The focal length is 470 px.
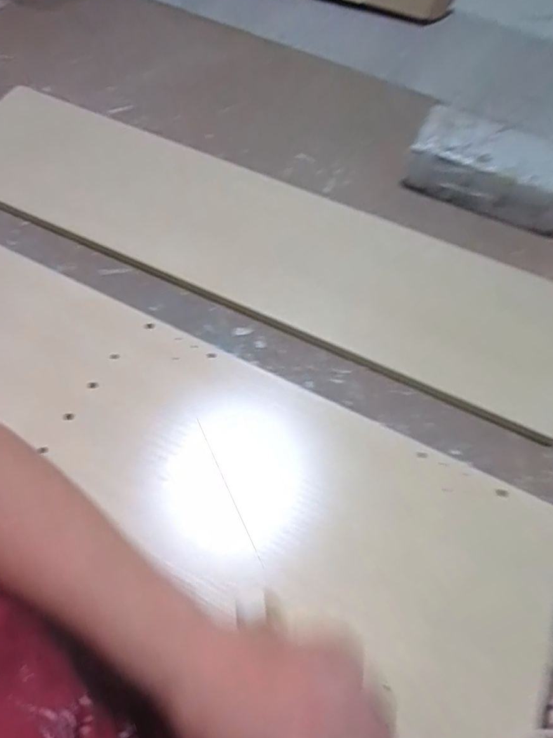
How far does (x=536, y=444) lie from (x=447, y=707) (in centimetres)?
27.1

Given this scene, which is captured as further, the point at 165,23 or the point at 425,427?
the point at 165,23

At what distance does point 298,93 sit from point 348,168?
0.166 m

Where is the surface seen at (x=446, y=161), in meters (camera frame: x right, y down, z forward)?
(0.208, -0.257, 0.601)

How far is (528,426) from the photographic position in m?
0.487

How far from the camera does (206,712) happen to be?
0.820ft

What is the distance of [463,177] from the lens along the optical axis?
24.01 inches

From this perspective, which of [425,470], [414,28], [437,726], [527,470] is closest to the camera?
[437,726]

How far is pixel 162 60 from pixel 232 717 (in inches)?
33.11

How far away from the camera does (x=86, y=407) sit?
377 millimetres

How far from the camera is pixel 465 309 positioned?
50.7 cm

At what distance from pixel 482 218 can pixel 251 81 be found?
0.396 meters

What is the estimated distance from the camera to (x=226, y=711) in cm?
25.1

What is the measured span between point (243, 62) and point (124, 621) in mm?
774

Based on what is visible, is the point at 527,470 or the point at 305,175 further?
the point at 305,175

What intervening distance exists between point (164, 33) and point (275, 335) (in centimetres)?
60.3

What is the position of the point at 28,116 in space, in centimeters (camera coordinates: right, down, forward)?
(-34.3, -34.9, 62.9)

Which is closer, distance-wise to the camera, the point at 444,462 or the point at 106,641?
the point at 106,641

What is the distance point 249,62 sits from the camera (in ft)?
2.399

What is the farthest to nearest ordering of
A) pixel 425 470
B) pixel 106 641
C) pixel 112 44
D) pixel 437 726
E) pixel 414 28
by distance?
pixel 414 28 > pixel 112 44 > pixel 425 470 > pixel 437 726 > pixel 106 641

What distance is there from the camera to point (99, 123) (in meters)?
0.641

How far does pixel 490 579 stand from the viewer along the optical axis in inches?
13.71

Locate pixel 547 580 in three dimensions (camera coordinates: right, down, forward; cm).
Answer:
(18.8, 14.7, 34.7)
